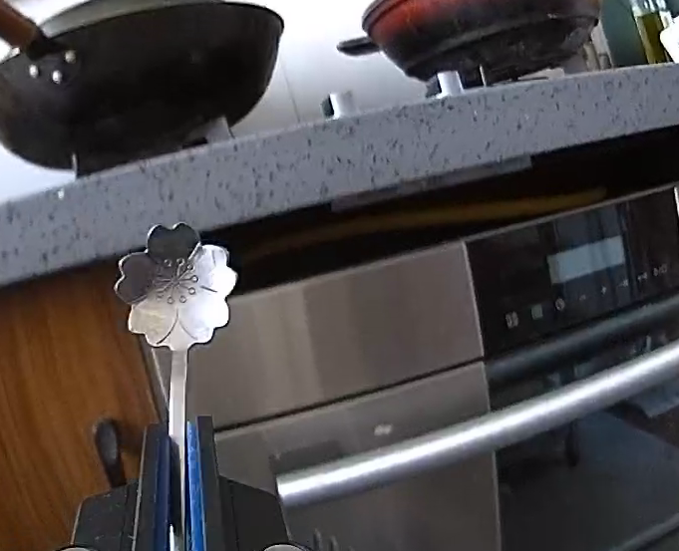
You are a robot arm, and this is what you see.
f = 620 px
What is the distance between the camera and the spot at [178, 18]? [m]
0.51 metres

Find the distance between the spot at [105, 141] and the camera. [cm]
55 centimetres

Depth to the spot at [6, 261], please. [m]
0.29 metres

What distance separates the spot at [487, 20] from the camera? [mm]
609 millimetres

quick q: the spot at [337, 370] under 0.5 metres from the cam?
yes

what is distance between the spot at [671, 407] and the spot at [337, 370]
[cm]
29 centimetres

